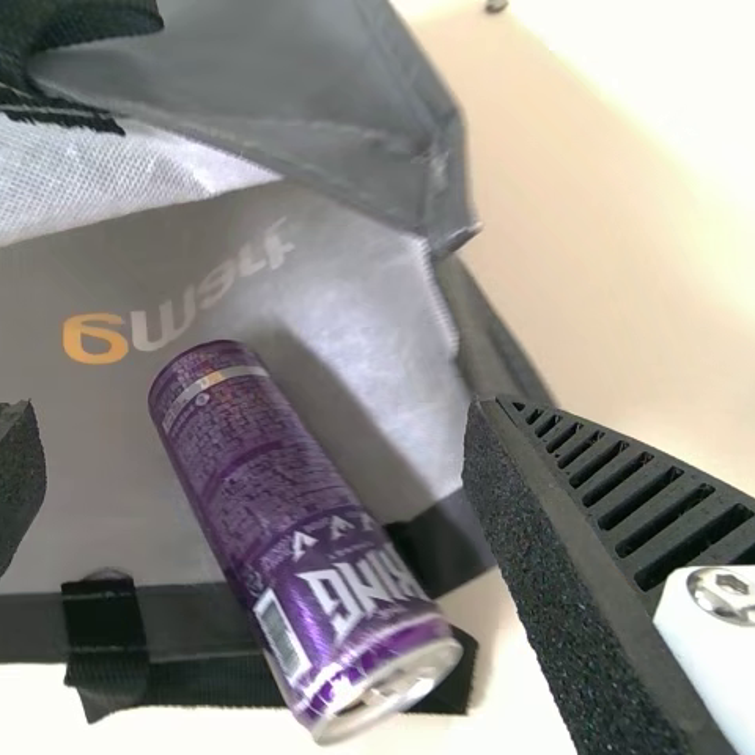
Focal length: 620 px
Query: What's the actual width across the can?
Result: 59 mm
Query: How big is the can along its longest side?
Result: 173 mm
